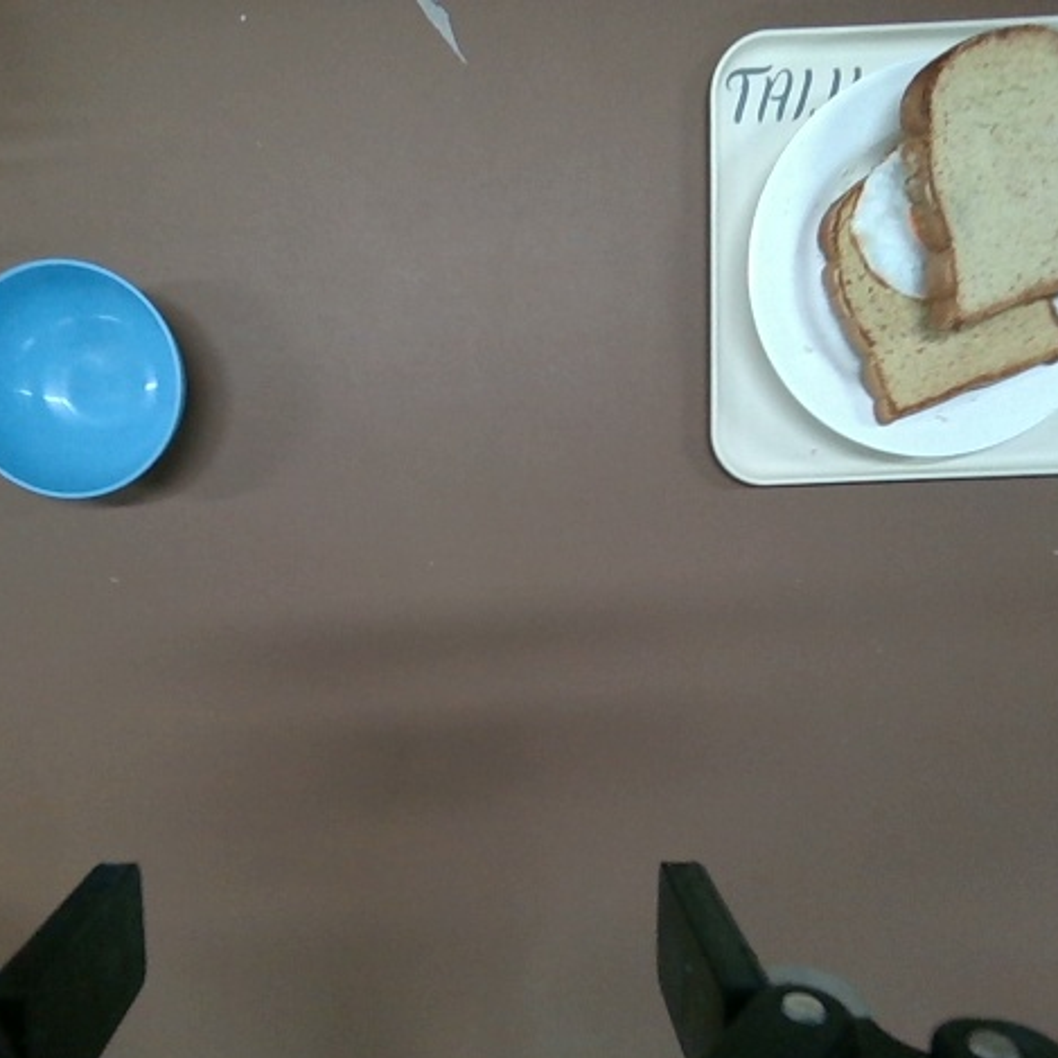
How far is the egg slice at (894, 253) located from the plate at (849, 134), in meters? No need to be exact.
Straight line: 0.09 meters.
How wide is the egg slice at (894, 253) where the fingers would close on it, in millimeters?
The egg slice at (894, 253): about 31 millimeters.
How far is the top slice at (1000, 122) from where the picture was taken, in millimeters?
Estimated at 463 millimeters.
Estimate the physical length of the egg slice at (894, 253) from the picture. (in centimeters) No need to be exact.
It comes to about 7 centimeters.
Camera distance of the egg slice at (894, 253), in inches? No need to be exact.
20 inches from the camera.
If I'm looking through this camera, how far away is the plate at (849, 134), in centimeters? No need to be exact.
It's about 53 centimeters away.
